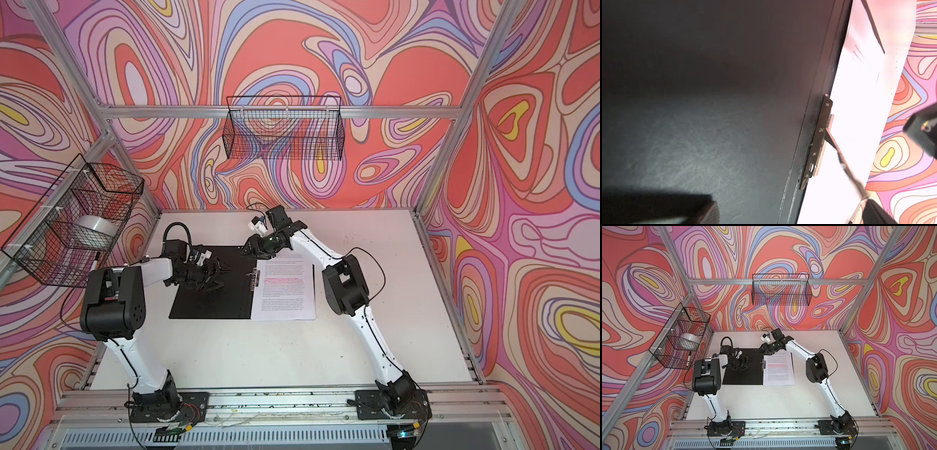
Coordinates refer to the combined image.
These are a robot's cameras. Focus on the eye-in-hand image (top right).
1. Which side of the fingers is the clip at [818, 144] on, and how far over, in mm?
Something like 37 mm right.
